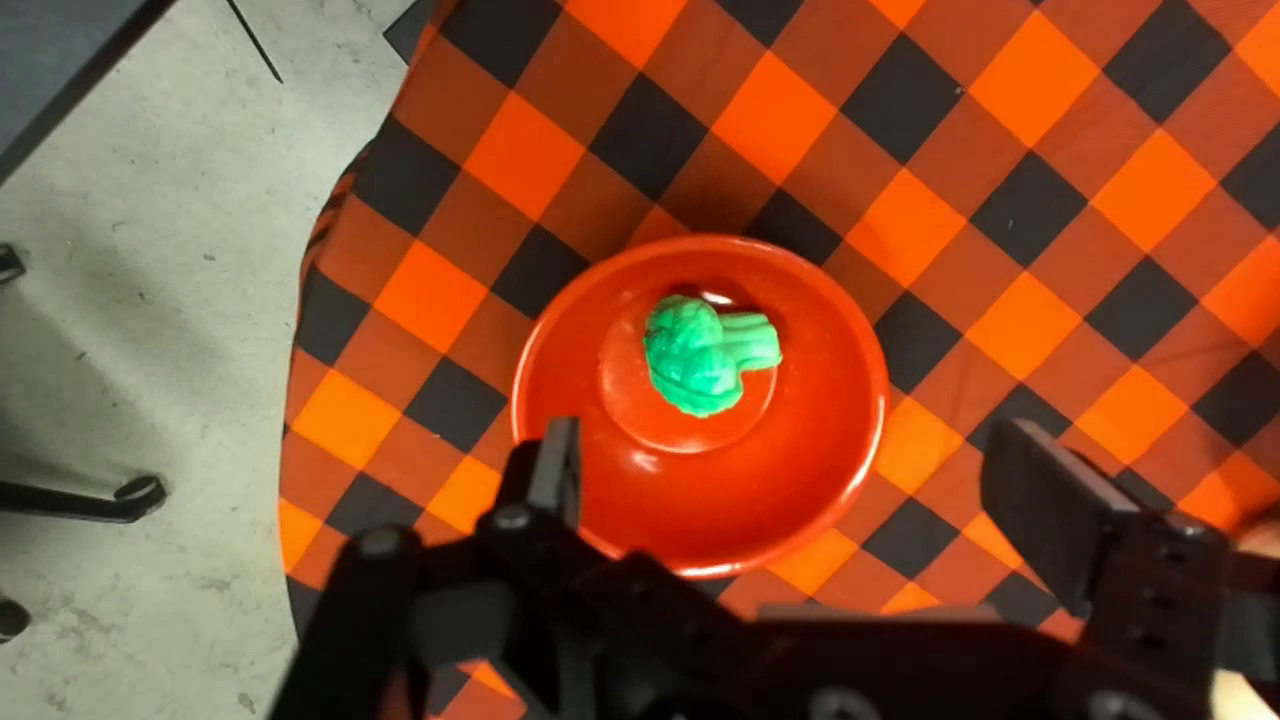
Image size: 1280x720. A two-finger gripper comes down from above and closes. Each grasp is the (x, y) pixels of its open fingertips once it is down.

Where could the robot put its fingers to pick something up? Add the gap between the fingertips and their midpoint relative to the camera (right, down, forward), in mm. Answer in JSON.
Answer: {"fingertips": [[627, 370], [747, 326]], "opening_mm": 59, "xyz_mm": [20, -7, 340]}

